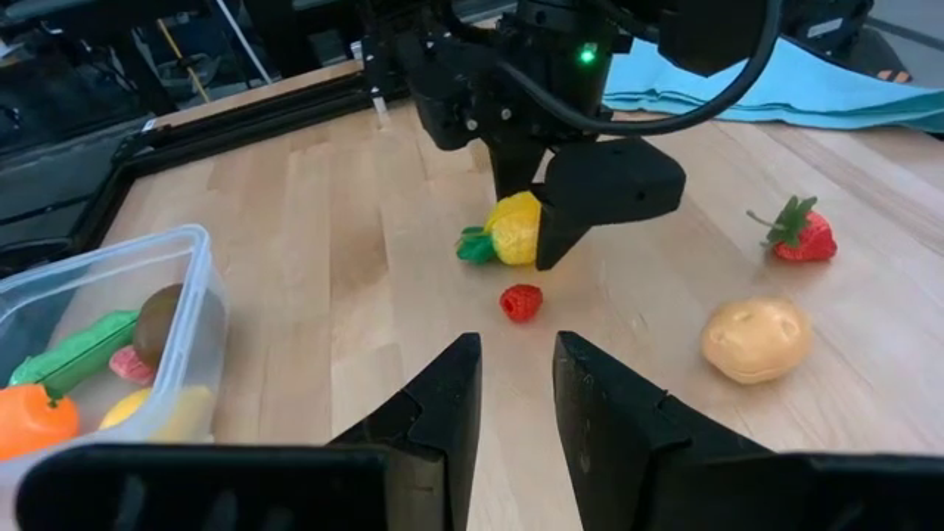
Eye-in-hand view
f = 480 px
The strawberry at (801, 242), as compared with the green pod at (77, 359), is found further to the right in the image.
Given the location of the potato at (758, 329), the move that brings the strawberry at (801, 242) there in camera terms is 5.4 centimeters left, 4.5 centimeters down and 4.8 centimeters back.
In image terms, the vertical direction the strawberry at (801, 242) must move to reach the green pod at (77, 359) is down.
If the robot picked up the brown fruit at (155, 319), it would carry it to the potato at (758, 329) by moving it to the right in the frame.
